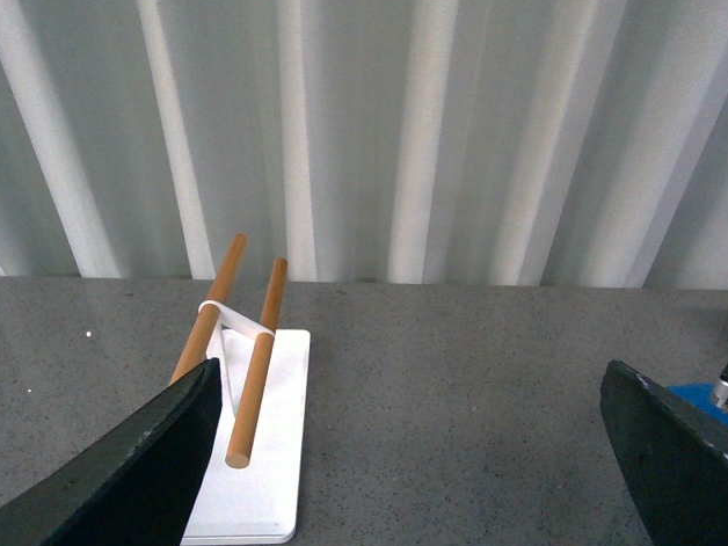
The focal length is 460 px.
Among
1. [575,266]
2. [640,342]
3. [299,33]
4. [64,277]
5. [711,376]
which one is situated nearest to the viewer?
[299,33]

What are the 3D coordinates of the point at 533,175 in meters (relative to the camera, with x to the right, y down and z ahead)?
(0.220, -0.126, 0.601)

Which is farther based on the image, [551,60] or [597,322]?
[597,322]

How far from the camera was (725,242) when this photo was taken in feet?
2.223

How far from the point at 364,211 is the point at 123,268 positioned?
0.351m

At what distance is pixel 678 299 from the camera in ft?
2.213

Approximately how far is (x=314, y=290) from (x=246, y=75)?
284 mm

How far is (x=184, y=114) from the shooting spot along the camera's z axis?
1.707 ft

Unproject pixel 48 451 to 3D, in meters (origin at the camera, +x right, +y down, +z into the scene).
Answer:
(-0.279, 0.158, 0.403)

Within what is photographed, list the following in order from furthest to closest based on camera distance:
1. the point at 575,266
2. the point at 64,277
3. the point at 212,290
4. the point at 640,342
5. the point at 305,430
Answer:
the point at 575,266, the point at 64,277, the point at 640,342, the point at 305,430, the point at 212,290

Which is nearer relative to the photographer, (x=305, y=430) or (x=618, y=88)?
(x=305, y=430)

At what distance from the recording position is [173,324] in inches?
22.25

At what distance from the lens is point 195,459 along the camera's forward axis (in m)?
0.087

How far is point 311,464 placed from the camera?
0.405 meters

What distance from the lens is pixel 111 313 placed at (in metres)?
0.580

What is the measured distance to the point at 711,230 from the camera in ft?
2.191

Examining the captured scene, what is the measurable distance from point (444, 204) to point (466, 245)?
88mm

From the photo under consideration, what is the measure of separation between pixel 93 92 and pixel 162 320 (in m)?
0.280

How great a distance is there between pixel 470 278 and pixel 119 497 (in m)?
0.676

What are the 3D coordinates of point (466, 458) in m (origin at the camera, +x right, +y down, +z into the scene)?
(0.093, 0.168, 0.416)

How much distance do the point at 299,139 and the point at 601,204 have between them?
424 millimetres

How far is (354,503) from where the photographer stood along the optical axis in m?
0.373

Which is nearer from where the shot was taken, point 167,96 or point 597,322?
point 167,96
